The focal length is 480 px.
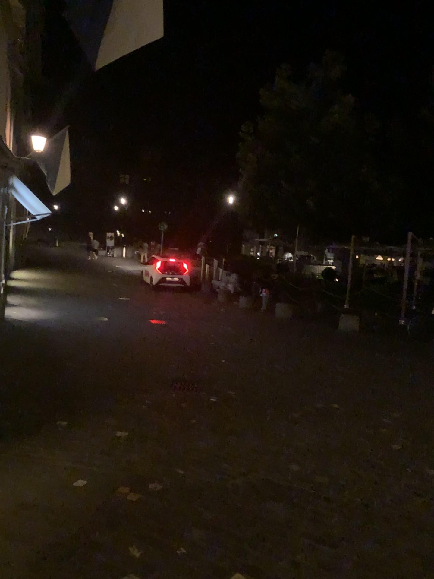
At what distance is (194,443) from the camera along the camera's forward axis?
4.18m

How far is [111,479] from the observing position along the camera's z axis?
339 centimetres

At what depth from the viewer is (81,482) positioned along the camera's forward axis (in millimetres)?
3322

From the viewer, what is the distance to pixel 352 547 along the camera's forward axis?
2.79 metres

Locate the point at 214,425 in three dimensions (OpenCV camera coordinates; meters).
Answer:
(-0.01, 1.38, 4.68)

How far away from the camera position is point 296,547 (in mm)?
2744

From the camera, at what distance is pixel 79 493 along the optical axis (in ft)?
10.4

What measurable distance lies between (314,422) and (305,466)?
107cm

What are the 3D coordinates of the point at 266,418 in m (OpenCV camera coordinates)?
(0.52, 1.39, 4.96)

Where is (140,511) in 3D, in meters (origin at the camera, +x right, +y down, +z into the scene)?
(-0.47, 1.41, 2.99)

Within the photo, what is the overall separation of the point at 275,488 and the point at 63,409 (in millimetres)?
2333

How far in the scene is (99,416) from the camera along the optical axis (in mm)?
4664

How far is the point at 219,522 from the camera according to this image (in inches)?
115

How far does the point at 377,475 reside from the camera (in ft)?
12.4
